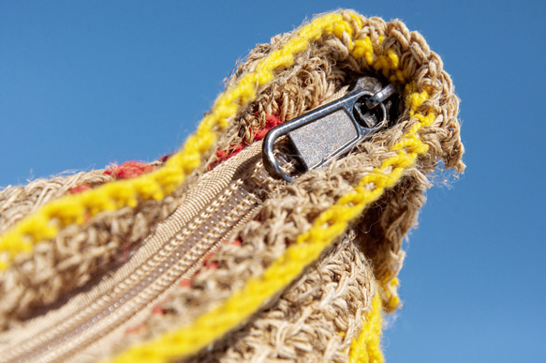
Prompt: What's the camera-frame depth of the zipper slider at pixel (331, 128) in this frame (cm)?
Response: 15.6 cm

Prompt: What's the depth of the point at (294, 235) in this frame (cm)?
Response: 13.0 cm

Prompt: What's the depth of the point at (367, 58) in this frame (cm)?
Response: 16.7 cm

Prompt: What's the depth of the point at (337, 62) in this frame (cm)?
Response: 17.0 cm

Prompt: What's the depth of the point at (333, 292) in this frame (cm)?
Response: 14.4 cm

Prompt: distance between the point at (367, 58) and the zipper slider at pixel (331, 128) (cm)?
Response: 2.2 cm

